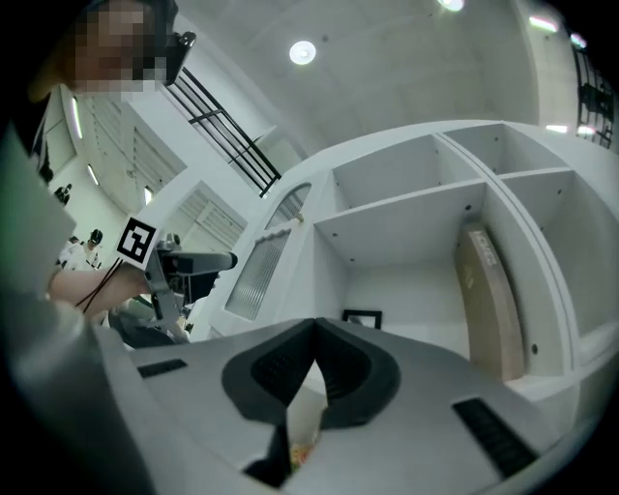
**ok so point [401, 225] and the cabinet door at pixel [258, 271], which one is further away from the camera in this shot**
cabinet door at pixel [258, 271]

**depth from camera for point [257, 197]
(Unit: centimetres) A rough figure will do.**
192

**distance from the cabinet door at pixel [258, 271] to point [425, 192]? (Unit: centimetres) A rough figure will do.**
43

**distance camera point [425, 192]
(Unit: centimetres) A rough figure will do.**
23

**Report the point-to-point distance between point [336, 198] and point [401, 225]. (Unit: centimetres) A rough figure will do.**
28

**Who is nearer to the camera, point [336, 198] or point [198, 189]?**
point [336, 198]

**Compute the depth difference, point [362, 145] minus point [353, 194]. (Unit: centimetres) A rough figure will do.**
67

